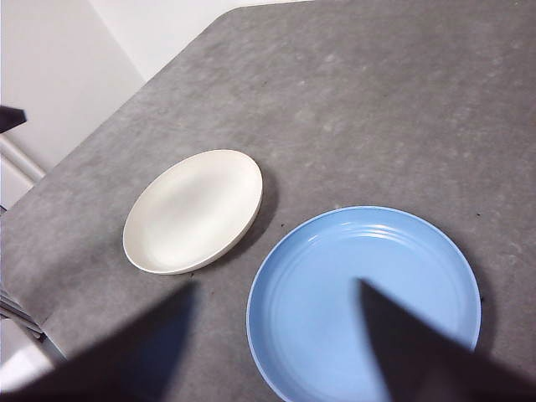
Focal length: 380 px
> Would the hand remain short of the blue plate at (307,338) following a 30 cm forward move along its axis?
No.
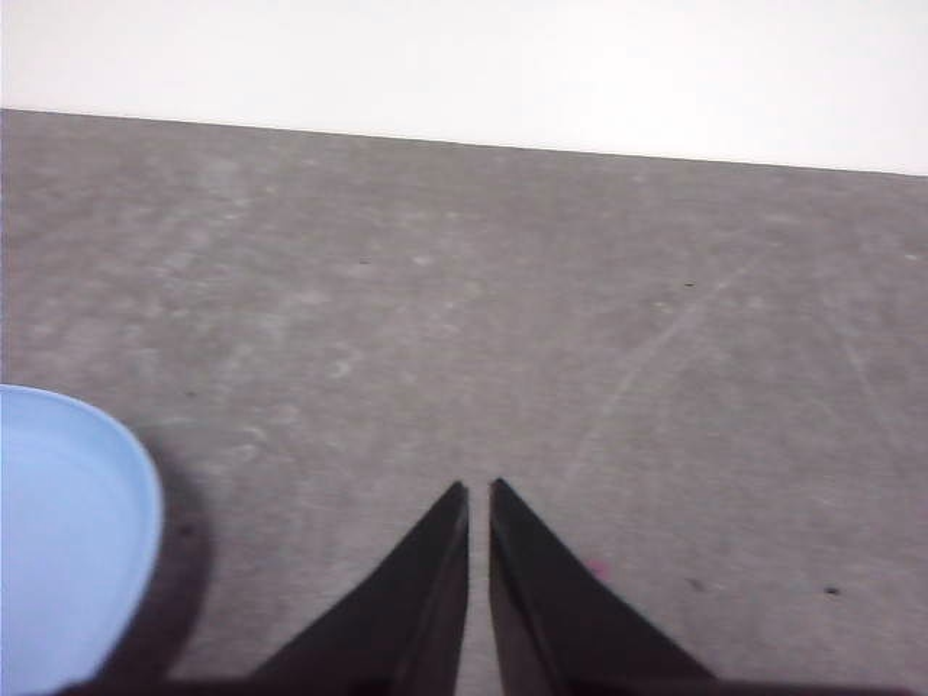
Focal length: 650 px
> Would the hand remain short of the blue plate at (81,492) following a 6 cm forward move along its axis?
Yes.
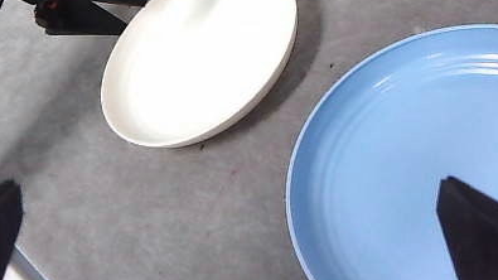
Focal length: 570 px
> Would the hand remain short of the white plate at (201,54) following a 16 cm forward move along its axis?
Yes.
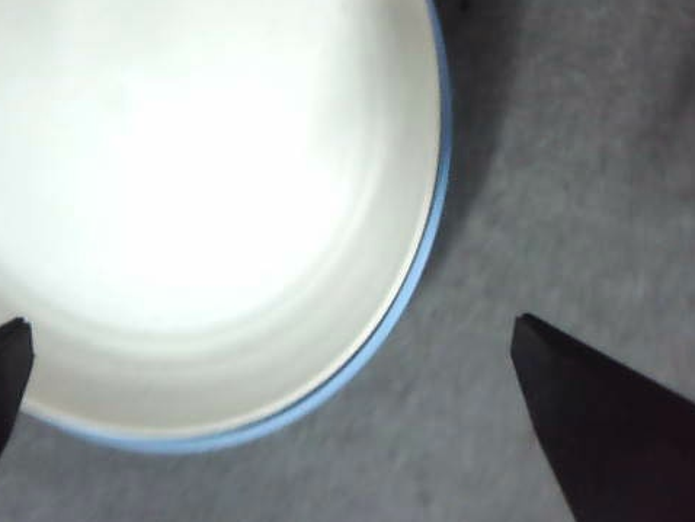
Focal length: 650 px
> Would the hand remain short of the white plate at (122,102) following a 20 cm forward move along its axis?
No.
